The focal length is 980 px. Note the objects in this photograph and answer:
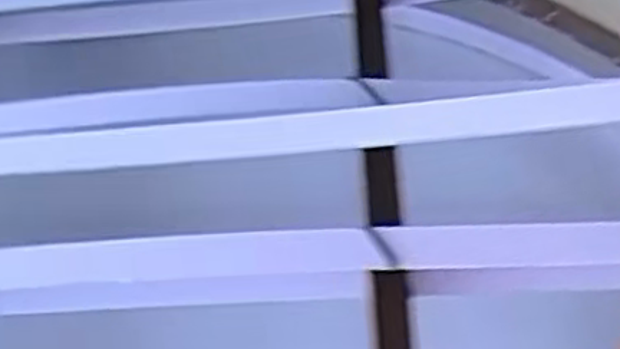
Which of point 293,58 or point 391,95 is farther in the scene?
point 293,58

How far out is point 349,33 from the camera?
712mm

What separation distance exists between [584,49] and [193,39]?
0.902 ft

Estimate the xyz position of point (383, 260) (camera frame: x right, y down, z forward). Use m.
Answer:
(0.040, 0.047, 0.530)

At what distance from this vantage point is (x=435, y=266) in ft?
1.74

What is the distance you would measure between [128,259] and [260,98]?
0.443ft

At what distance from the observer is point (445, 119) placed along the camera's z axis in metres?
0.55

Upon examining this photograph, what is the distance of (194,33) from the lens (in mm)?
710

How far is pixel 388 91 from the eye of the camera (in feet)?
2.01

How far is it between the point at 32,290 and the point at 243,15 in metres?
0.26

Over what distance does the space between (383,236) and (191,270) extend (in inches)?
4.21

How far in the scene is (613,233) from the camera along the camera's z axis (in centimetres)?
54.3

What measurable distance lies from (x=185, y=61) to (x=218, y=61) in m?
0.03

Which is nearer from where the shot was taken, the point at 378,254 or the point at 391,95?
the point at 378,254

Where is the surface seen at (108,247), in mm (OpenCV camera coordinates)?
(-111, 40, 535)

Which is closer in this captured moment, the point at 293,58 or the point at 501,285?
the point at 501,285

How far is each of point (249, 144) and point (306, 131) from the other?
0.114 feet

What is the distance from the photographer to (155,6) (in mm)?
695

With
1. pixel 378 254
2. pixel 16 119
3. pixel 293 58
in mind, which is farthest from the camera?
pixel 293 58

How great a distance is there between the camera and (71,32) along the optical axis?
0.70 m

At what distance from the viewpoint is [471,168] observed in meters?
0.67

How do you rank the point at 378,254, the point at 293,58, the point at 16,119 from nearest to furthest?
the point at 378,254 < the point at 16,119 < the point at 293,58

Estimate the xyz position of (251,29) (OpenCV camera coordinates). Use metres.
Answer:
(-0.042, -0.104, 0.707)
